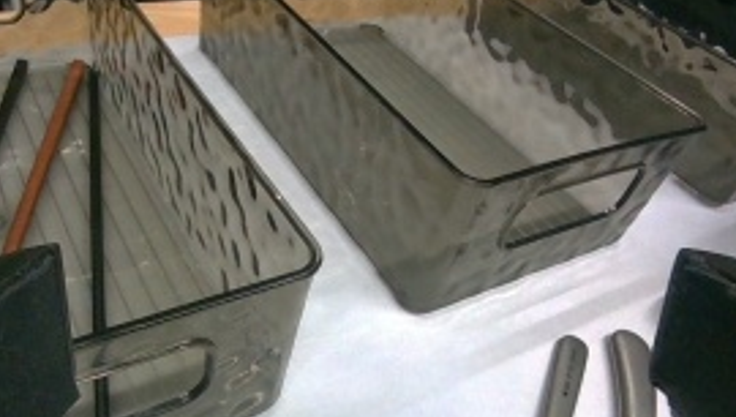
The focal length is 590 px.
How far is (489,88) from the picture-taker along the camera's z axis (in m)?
0.40

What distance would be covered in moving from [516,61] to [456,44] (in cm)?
5.2

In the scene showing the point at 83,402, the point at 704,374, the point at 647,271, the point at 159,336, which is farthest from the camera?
the point at 647,271

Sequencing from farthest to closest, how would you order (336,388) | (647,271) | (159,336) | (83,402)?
(647,271) → (336,388) → (83,402) → (159,336)

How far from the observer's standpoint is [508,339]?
0.27m

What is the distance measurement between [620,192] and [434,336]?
13.0 centimetres

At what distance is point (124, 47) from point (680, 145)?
26.7 centimetres

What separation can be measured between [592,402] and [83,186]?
0.25 metres

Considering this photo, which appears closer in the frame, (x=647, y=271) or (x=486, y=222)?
(x=486, y=222)

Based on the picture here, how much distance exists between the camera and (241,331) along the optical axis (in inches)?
6.43

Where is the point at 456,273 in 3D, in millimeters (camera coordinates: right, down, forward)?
(37, 28, 255)

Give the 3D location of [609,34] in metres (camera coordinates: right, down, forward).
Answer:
(0.159, -0.115, 0.420)

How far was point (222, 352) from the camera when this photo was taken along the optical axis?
165 millimetres

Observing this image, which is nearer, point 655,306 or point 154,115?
point 154,115

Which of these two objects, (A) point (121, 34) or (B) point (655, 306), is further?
(B) point (655, 306)

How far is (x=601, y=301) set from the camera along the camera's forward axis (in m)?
0.30

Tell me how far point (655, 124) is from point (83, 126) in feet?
0.97

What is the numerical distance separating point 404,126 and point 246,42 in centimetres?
14.7

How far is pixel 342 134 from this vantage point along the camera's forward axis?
0.908ft

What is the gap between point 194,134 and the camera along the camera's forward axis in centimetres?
23.0

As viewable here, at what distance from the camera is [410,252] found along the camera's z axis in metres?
0.25

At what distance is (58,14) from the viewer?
32.5 cm

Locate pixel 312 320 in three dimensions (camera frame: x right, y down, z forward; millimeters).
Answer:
(-24, 47, 248)
